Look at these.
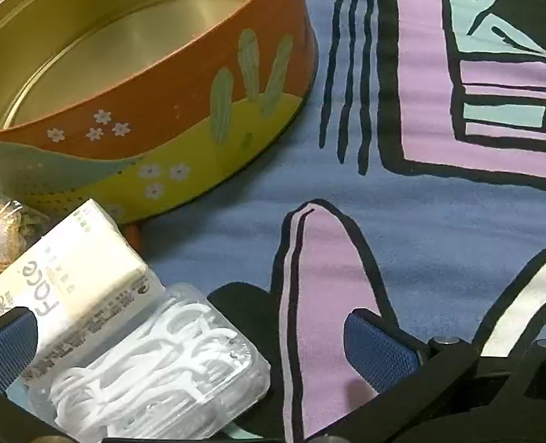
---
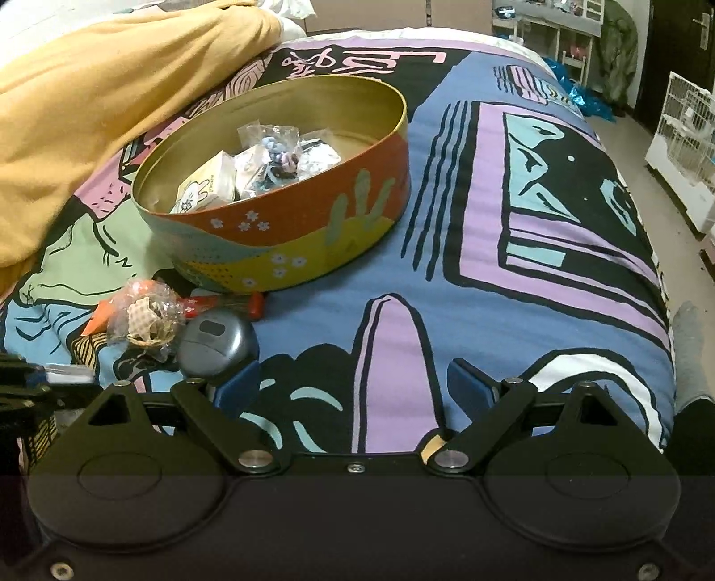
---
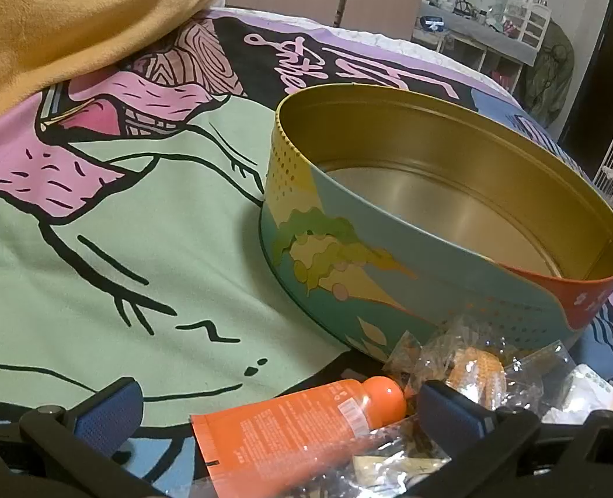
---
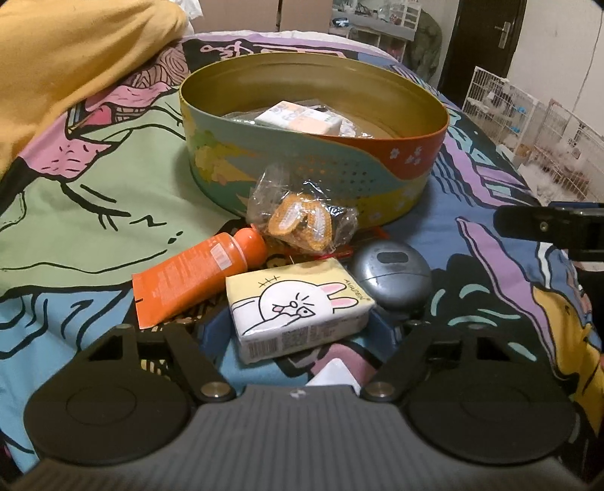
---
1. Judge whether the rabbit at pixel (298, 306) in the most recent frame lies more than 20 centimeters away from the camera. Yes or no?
No.
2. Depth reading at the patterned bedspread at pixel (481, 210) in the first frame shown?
21.1 centimeters.
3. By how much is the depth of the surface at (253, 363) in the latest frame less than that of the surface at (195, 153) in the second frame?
22.8 centimeters.
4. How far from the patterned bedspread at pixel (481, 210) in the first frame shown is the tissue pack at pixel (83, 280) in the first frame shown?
18.2 centimeters.
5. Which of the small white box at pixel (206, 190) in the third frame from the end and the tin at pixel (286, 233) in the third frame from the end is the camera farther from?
The small white box.
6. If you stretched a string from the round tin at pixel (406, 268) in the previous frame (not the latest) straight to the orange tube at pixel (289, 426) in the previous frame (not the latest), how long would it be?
8.8 centimeters.
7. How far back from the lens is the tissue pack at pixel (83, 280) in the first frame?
17.9 centimeters.
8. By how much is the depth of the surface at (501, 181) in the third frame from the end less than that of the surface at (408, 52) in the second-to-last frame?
58.6 centimeters.
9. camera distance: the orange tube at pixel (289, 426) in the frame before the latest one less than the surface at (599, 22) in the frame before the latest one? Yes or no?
Yes.
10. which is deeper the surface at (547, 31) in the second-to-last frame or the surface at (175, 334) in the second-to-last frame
The surface at (547, 31) in the second-to-last frame.
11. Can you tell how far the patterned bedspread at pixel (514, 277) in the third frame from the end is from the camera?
22.7 centimeters.
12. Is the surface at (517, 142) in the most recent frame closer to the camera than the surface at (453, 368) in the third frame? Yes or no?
No.
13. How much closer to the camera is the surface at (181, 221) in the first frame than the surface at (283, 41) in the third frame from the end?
60.7 centimeters.
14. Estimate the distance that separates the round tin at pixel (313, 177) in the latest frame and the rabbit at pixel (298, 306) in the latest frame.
8.7 centimeters.
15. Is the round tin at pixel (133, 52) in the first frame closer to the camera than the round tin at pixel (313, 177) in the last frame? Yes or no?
No.
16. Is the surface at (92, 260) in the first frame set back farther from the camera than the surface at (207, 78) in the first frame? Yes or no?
No.
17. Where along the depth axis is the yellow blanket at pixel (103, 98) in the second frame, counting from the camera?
40.4 centimeters.
